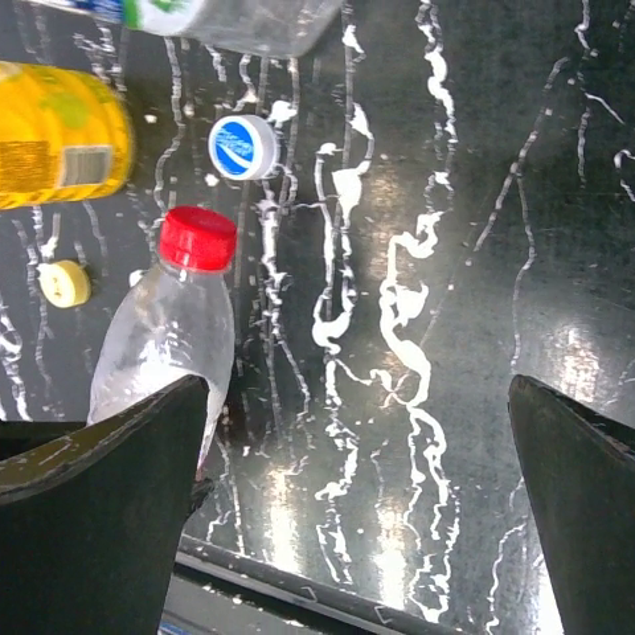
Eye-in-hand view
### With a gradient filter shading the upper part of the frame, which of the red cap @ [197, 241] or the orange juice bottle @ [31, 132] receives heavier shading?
the orange juice bottle

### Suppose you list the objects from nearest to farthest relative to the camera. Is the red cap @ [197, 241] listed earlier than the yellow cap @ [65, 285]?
yes

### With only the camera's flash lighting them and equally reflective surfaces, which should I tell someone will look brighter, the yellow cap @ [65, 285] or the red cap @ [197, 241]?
the red cap

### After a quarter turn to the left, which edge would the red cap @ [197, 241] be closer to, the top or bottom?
bottom

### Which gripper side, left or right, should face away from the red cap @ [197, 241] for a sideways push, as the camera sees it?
right

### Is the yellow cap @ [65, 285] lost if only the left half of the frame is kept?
no

